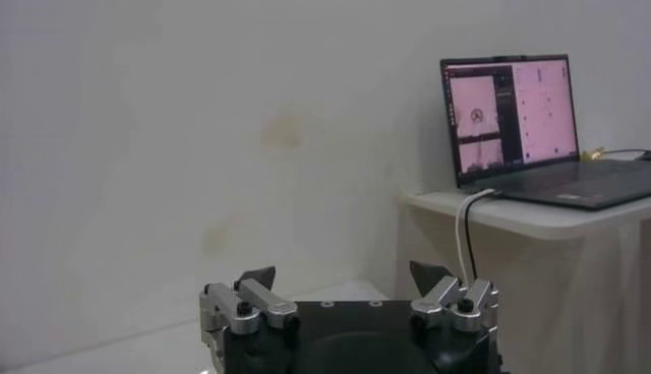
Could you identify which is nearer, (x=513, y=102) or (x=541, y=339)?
(x=513, y=102)

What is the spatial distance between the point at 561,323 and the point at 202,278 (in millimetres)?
933

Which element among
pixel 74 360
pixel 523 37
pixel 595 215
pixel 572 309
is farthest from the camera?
pixel 572 309

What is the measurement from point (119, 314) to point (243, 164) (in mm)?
334

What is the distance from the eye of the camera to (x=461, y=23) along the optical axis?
74.5cm

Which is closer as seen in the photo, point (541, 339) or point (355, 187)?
point (355, 187)

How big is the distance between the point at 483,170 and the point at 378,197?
8.53 inches

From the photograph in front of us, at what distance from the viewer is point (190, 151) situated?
58.4 cm

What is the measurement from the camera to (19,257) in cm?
51.8

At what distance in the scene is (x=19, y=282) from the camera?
0.521m

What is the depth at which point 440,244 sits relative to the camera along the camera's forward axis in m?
0.759

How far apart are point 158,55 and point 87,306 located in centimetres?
43.5

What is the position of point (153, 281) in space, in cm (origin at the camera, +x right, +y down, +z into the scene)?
(-30.6, 15.3, 58.1)

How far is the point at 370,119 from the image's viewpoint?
27.16 inches

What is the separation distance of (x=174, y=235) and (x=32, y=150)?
24.5 cm

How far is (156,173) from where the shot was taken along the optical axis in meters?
0.569

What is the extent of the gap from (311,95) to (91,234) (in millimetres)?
452

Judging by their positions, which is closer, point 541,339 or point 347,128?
point 347,128

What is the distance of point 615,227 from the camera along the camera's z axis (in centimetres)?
41.1

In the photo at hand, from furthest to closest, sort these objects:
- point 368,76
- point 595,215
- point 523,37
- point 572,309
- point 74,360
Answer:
point 572,309 > point 523,37 > point 368,76 > point 74,360 > point 595,215

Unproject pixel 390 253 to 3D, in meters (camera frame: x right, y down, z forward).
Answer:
(0.135, 0.131, 0.729)

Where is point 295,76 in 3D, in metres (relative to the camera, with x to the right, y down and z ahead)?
(-0.062, -0.221, 0.633)

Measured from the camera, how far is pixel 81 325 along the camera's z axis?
0.552 metres
